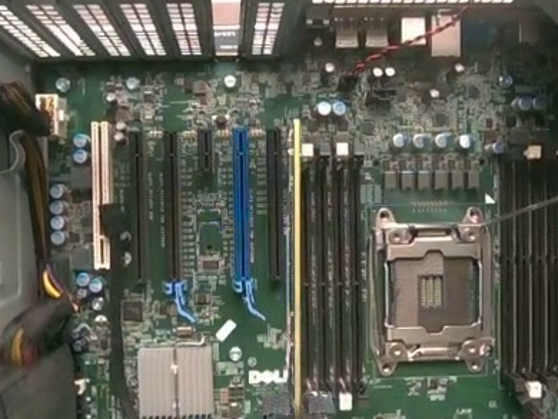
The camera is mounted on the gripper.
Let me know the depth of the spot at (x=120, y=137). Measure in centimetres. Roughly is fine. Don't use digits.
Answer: Thirty-two centimetres.
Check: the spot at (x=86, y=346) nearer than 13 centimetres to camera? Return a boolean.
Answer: False
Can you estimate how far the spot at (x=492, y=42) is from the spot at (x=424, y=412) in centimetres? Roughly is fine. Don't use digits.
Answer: Twenty-three centimetres.
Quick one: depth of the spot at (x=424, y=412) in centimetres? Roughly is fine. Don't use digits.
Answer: Thirty-five centimetres.
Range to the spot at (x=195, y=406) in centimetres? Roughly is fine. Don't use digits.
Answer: Thirty-three centimetres.
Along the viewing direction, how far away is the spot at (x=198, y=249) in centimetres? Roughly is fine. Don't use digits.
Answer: Thirty-four centimetres.
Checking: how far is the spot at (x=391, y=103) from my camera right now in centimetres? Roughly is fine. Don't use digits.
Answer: Thirty-five centimetres.
